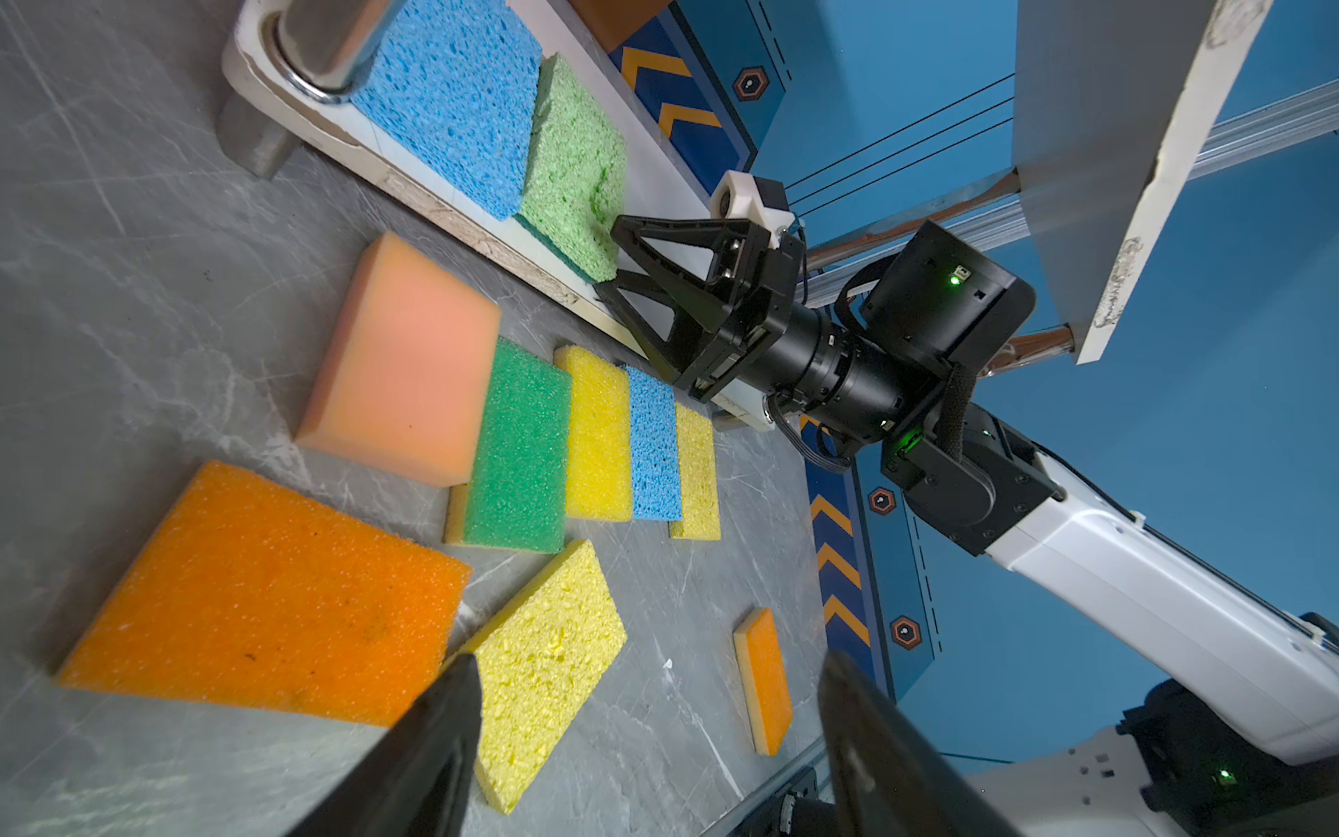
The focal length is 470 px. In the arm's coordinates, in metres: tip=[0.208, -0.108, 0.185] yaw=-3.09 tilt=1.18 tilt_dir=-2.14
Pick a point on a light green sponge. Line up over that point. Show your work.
Light green sponge: at (579, 155)
Spot straight below the gripper: (303, 653)
Gap right in the picture ≈ 0.060 m
Gap up in the picture ≈ 0.251 m
Picture right, in the arm's axes = (cos(yaw), sin(yaw)) = (cos(-3.09), sin(-3.09)) = (-0.999, -0.052)
Picture up, in the arm's axes = (-sin(yaw), cos(yaw)) = (0.052, -0.999)
Move = gap right · picture right + gap up · picture up = 0.060 · (-0.999, -0.052) + 0.251 · (0.052, -0.999) = (-0.047, -0.254) m
Goal = tip + move = (0.208, -0.108) + (-0.047, -0.254) = (0.161, -0.362) m
Length of the move = √((-0.047)² + (-0.254)²) = 0.258 m
Already lined up (within 0.02 m)? 0.258 ≥ 0.02, so no
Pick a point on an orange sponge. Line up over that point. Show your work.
Orange sponge: at (272, 605)
Spot straight below the gripper: (303, 653)
Gap right in the picture ≈ -0.014 m
Gap up in the picture ≈ 0.015 m
Picture right, in the arm's axes = (cos(yaw), sin(yaw)) = (cos(-3.09), sin(-3.09)) = (-0.999, -0.052)
Picture up, in the arm's axes = (-sin(yaw), cos(yaw)) = (0.052, -0.999)
Move = gap right · picture right + gap up · picture up = -0.014 · (-0.999, -0.052) + 0.015 · (0.052, -0.999) = (0.015, -0.014) m
Goal = tip + move = (0.208, -0.108) + (0.015, -0.014) = (0.223, -0.122) m
Length of the move = √(0.015² + (-0.014)²) = 0.021 m
Already lined up (within 0.02 m)? 0.021 ≥ 0.02, so no
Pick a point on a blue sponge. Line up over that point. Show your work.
Blue sponge: at (657, 501)
Spot straight below the gripper: (303, 653)
Gap right in the picture ≈ 0.243 m
Gap up in the picture ≈ 0.095 m
Picture right, in the arm's axes = (cos(yaw), sin(yaw)) = (cos(-3.09), sin(-3.09)) = (-0.999, -0.052)
Picture up, in the arm's axes = (-sin(yaw), cos(yaw)) = (0.052, -0.999)
Move = gap right · picture right + gap up · picture up = 0.243 · (-0.999, -0.052) + 0.095 · (0.052, -0.999) = (-0.238, -0.108) m
Goal = tip + move = (0.208, -0.108) + (-0.238, -0.108) = (-0.030, -0.216) m
Length of the move = √((-0.238)² + (-0.108)²) = 0.261 m
Already lined up (within 0.02 m)? 0.261 ≥ 0.02, so no
